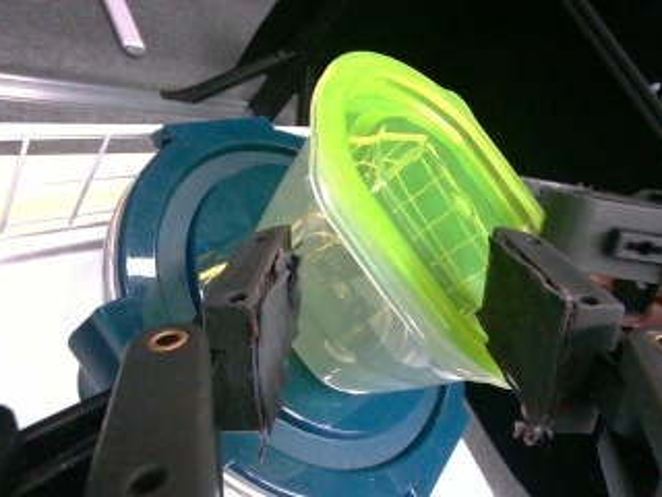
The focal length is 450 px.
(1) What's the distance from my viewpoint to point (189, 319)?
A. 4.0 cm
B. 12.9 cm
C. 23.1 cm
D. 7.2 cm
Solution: B.
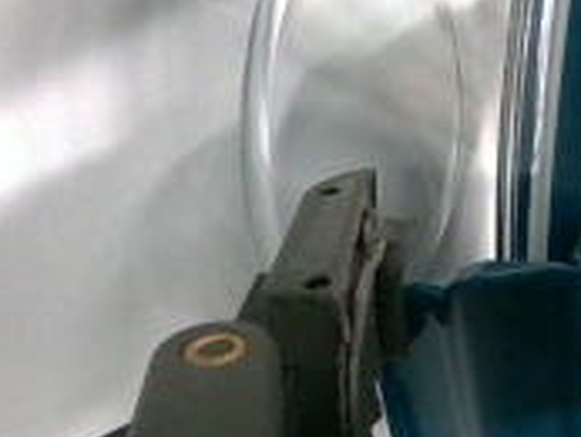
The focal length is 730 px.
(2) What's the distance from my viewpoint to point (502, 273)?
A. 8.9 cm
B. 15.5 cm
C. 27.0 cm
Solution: A.
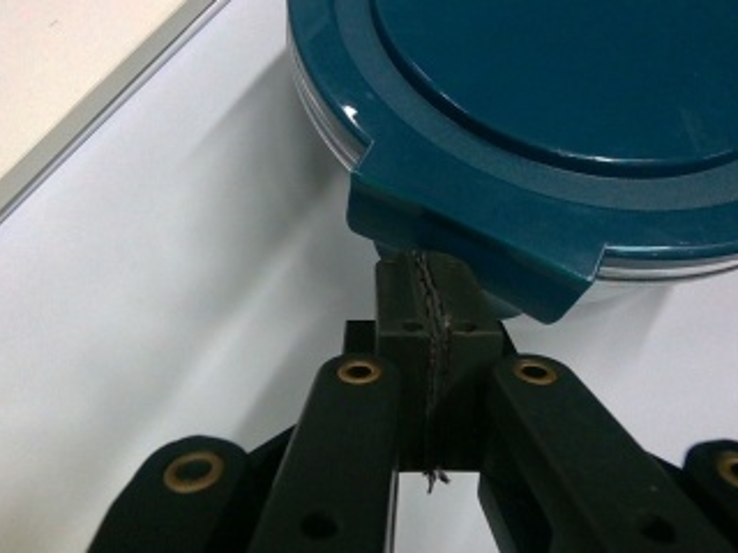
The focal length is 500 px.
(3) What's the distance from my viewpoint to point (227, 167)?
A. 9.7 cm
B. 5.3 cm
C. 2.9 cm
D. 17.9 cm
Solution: D.
